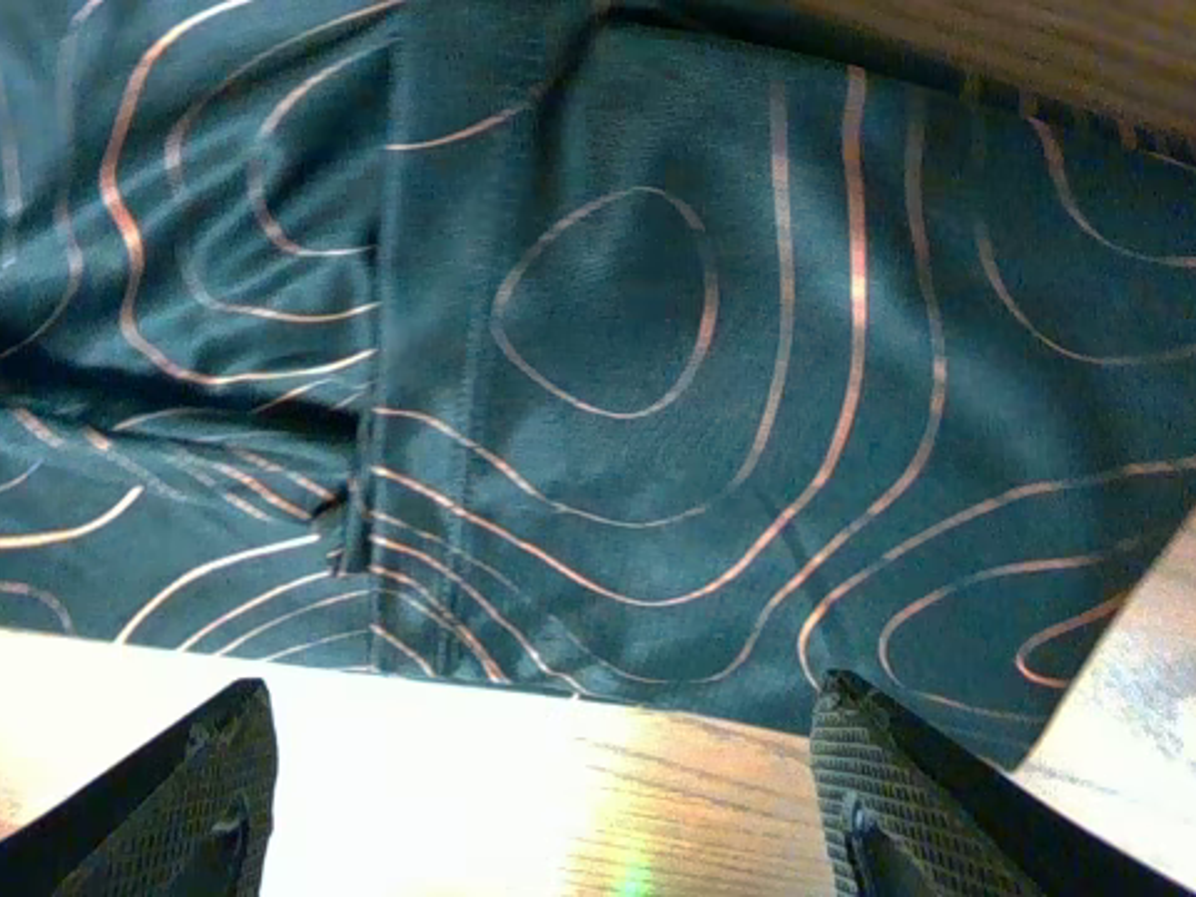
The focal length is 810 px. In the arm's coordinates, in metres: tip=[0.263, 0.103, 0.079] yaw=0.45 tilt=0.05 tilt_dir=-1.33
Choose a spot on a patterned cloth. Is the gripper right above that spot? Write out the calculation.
Patterned cloth: at (621, 352)
Going straight down, the gripper lands at: (544, 430)
Error right in the picture ≈ 0.016 m
Error up in the picture ≈ 0.017 m
Picture right, in the arm's axes = (cos(yaw), sin(yaw)) = (cos(0.45), sin(0.45)) = (0.900, 0.435)
Picture up, in the arm's axes = (-sin(yaw), cos(yaw)) = (-0.435, 0.900)
Move = error right · picture right + error up · picture up = 0.016 · (0.900, 0.435) + 0.017 · (-0.435, 0.900) = (0.007, 0.022) m
Goal = tip + move = (0.263, 0.103) + (0.007, 0.022) = (0.270, 0.125) m
Length of the move = √(0.007² + 0.022²) = 0.023 m
Lined up (within 0.02 m)? 0.023 ≥ 0.02, so no
